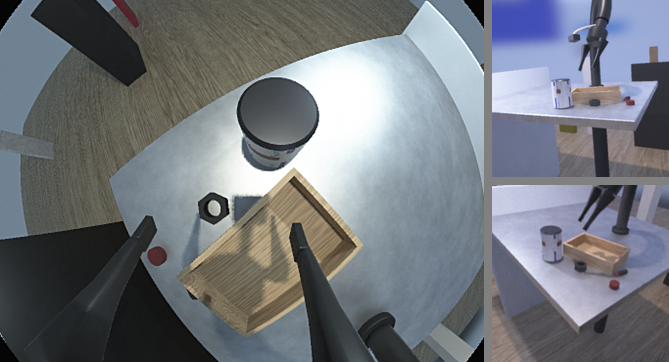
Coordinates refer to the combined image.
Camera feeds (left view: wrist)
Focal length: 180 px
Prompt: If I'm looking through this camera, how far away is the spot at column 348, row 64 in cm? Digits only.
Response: 24.0

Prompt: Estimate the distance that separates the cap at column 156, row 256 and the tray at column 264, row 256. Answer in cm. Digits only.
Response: 16.8

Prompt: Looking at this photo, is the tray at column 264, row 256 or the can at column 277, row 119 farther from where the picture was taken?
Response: tray

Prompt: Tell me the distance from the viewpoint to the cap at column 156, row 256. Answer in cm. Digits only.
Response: 24.6

